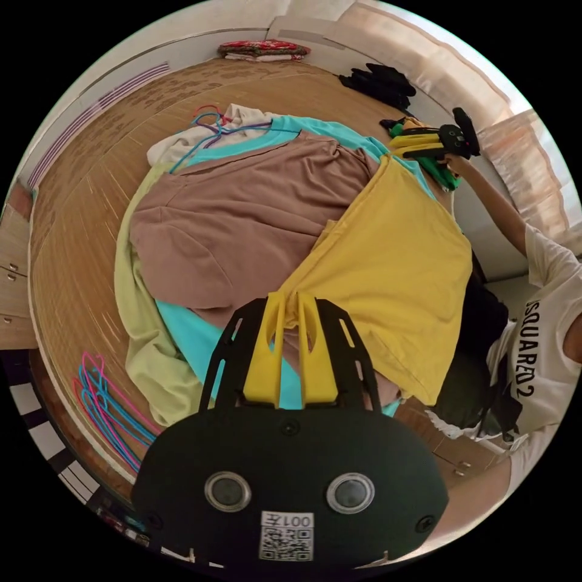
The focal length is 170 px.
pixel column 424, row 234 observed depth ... 30 cm
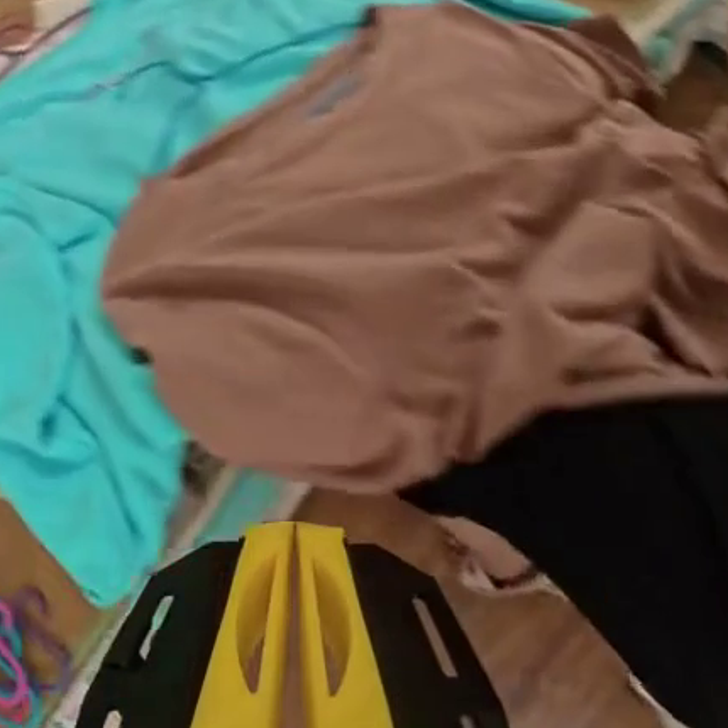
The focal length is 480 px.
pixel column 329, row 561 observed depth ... 10 cm
